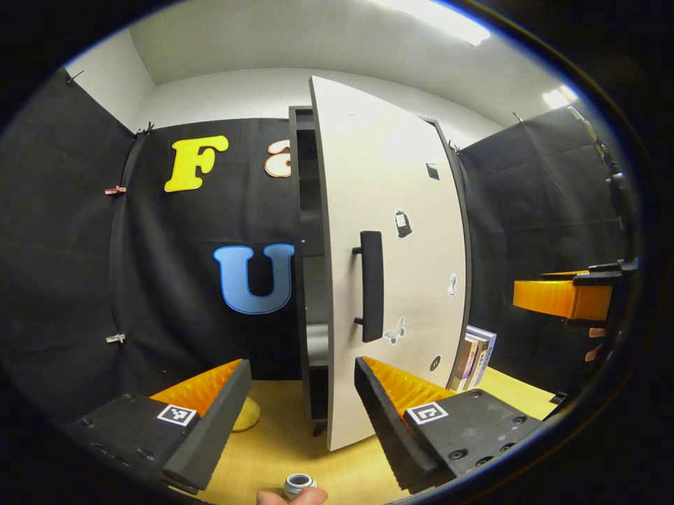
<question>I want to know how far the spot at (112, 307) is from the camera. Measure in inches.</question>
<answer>Depth: 21.2 in.</answer>
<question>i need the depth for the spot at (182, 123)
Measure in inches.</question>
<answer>I'd estimate 29.9 in.</answer>
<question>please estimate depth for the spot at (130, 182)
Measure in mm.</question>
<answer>639 mm, roughly.</answer>
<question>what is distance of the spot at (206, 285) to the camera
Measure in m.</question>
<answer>Depth: 0.756 m.</answer>
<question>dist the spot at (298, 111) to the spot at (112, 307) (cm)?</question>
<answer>About 104.5 cm.</answer>
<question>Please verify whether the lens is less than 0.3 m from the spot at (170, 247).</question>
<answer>No.</answer>
